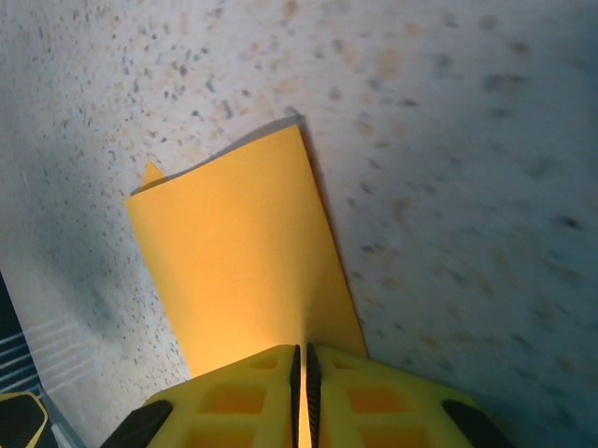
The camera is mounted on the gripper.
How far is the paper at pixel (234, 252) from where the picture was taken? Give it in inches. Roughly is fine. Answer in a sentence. The estimated depth of the paper at pixel (234, 252) from the camera is 4 inches.
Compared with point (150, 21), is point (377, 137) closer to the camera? Yes
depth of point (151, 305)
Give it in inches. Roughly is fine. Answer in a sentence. The camera sees point (151, 305) at a depth of 6 inches.
